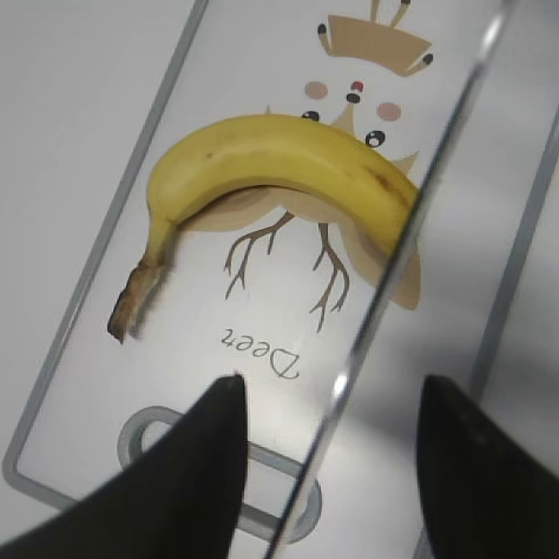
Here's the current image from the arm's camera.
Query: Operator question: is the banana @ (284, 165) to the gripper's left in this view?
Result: Yes
